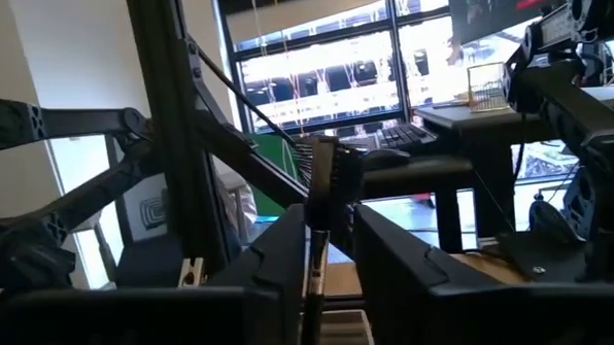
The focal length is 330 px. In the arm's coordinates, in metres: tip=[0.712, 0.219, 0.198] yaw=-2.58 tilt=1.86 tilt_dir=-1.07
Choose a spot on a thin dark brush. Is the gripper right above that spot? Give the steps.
Thin dark brush: pixel (320, 197)
Spot straight below the gripper: (335, 216)
Offset right in the picture ≈ -0.004 m
Offset up in the picture ≈ -0.005 m (as if seen from straight overhead; perspective puts the point's pixel above the landing spot)
Picture right, in the arm's axes = (cos(yaw), sin(yaw)) = (cos(-2.58), sin(-2.58)) = (-0.846, -0.533)
Picture up, in the arm's axes = (-sin(yaw), cos(yaw)) = (0.533, -0.846)
Move = offset right × picture right + offset up × picture up = -0.004 × (-0.846, -0.533) + (-0.005) × (0.533, -0.846) = (0.001, 0.006) m
New position = tip + move = (0.712, 0.219) + (0.001, 0.006) = (0.713, 0.225) m
Length of the move = √(0.001² + 0.006²) = 0.006 m
Lined up (within 0.02 m)? 0.006 < 0.02, so yes
